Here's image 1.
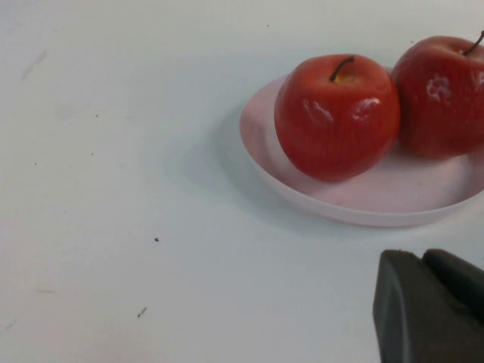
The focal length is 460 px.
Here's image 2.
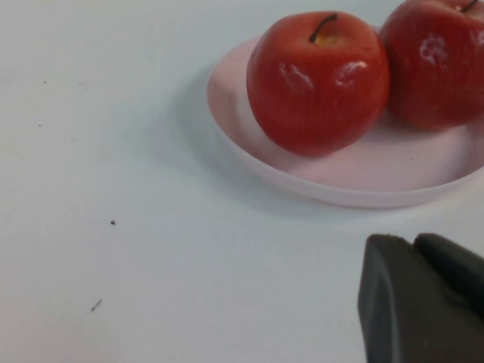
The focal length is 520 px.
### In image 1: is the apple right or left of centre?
Right.

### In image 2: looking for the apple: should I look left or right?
Right.

